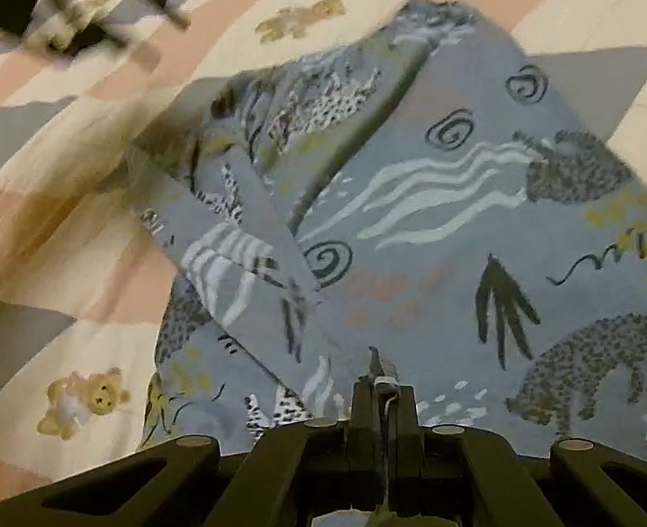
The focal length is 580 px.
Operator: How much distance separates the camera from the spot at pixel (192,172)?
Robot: 41.9 cm
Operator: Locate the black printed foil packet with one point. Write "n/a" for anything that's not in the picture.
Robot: n/a
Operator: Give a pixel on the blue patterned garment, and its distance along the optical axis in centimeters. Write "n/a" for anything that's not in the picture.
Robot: (471,223), 32.0 cm
